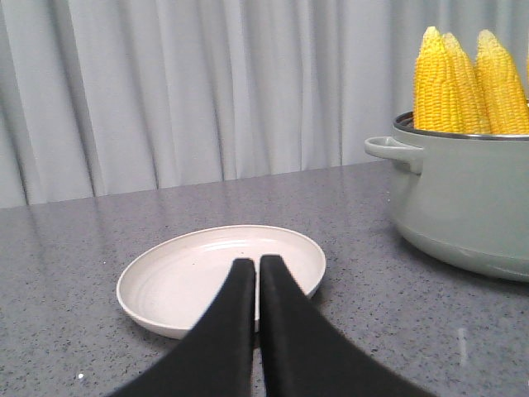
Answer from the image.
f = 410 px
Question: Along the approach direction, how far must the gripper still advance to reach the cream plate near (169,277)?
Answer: I'd say 256 millimeters.

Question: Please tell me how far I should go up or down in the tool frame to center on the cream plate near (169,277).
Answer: Shift 173 millimeters down.

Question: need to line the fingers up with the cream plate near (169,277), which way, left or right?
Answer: Left for the cream plate near (169,277).

